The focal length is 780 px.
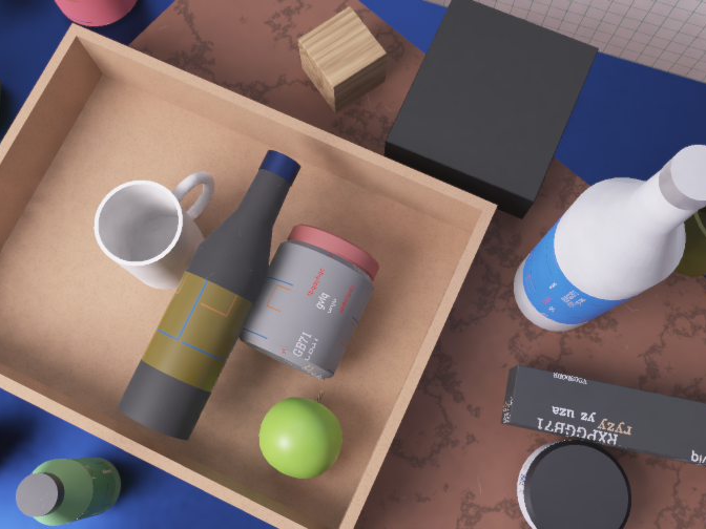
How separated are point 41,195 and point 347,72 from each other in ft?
0.999

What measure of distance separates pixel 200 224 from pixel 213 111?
10.2 cm

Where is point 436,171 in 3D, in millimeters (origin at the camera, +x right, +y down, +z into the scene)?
(73, -82, 686)

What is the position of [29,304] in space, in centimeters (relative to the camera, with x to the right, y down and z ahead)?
(-29.0, 3.6, 69.1)

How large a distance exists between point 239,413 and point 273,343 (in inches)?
4.22

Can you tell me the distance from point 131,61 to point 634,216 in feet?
1.449

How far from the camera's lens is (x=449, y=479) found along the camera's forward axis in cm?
65.6

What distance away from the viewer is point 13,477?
0.661m

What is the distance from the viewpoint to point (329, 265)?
0.607 meters

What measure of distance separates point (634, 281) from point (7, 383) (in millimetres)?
469

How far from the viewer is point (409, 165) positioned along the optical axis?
700 millimetres

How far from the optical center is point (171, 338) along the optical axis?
574 millimetres

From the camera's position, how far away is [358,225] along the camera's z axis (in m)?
0.705

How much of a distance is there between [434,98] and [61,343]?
39.3cm

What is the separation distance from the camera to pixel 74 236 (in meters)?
0.705

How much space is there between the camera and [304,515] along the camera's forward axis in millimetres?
642

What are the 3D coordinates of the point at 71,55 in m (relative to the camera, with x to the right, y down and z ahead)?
(-0.248, -0.185, 0.678)

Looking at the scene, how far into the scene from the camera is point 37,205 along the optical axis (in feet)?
2.338
